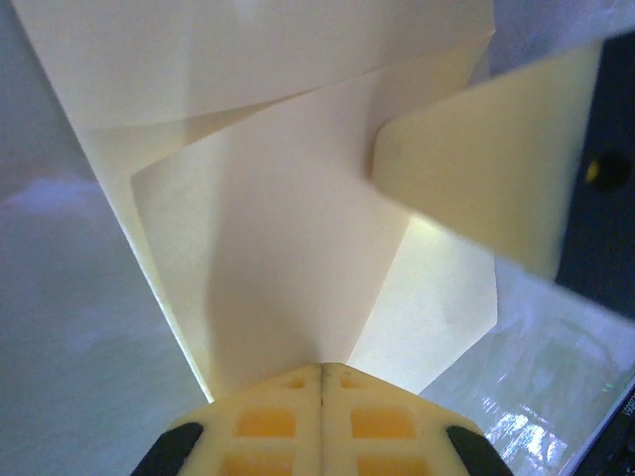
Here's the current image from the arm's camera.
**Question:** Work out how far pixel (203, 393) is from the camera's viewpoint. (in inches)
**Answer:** 3.0 in

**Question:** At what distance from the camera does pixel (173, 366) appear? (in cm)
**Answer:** 7.1 cm

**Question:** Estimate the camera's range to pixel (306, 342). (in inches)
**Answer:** 3.5 in

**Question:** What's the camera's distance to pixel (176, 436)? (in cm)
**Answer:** 6.1 cm

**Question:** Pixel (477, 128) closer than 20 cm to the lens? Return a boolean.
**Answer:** true

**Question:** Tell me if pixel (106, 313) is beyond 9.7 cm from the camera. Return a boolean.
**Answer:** false

